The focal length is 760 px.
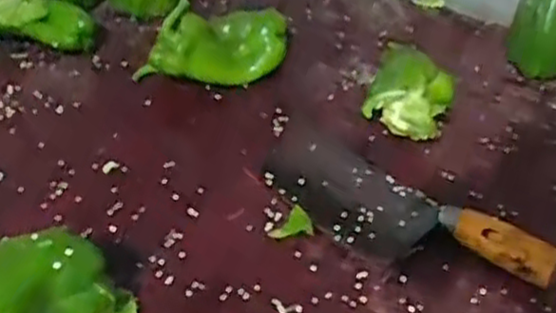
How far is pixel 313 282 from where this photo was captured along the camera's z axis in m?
0.564

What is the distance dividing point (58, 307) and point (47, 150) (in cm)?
21.9

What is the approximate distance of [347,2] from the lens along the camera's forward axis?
2.687 feet

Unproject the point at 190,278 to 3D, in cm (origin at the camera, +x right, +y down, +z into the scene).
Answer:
(-6.5, 9.0, 56.9)

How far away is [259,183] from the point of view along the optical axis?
0.636 metres

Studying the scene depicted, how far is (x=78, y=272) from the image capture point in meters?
0.494

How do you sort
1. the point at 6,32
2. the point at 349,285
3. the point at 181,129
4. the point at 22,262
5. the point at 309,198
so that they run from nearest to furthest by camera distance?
the point at 22,262 < the point at 349,285 < the point at 309,198 < the point at 181,129 < the point at 6,32

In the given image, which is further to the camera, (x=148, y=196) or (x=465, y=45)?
(x=465, y=45)

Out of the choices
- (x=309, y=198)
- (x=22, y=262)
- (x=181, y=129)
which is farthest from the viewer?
(x=181, y=129)

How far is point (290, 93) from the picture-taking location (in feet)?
2.338

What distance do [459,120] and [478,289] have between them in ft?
0.656

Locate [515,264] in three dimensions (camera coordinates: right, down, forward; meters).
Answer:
(0.175, 0.080, 0.553)

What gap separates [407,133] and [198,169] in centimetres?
18.5

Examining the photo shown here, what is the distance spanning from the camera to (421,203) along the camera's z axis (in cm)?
60.1

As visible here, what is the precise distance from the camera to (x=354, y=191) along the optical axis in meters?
0.620

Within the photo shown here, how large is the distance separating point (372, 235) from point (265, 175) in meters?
0.110

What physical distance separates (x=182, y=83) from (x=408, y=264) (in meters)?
0.283

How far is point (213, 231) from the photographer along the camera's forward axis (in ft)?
1.992

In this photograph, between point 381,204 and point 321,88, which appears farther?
point 321,88

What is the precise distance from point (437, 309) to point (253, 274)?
13.8cm

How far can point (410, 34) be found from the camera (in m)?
0.826

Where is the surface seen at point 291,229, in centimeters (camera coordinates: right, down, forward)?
(1.1, 5.7, 59.6)

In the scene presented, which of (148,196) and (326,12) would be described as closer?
(148,196)
